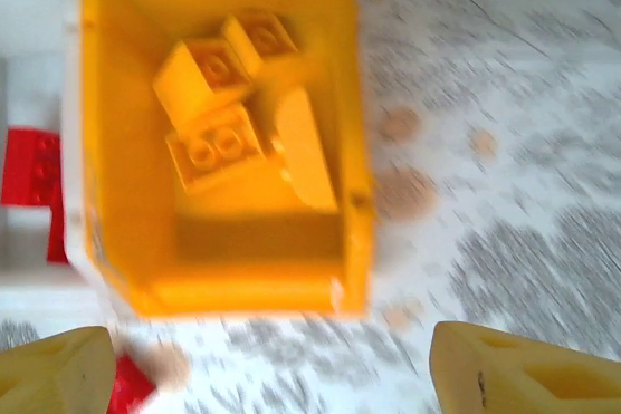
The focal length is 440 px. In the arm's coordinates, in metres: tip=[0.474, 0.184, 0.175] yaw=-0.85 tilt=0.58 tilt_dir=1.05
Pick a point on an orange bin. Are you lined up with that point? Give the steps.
Orange bin: pixel (261, 229)
Going straight down, the gripper lands at: (320, 278)
Gap right in the image ~ -0.036 m
Gap up in the image ~ 0.023 m
Image right, in the arm's axes = (cos(yaw), sin(yaw)) = (cos(-0.85), sin(-0.85)) = (0.660, -0.751)
Image up, in the arm's axes = (-sin(yaw), cos(yaw)) = (0.751, 0.660)
Move = gap right * image right + gap up * image up = -0.036 * (0.660, -0.751) + 0.023 * (0.751, 0.660) = (-0.006, 0.042) m
New position = tip + move = (0.474, 0.184) + (-0.006, 0.042) = (0.468, 0.226) m
Distance to move = sqrt((-0.006)**2 + 0.042**2) = 0.042 m
Lined up (within 0.02 m)? 0.042 >= 0.02, so no
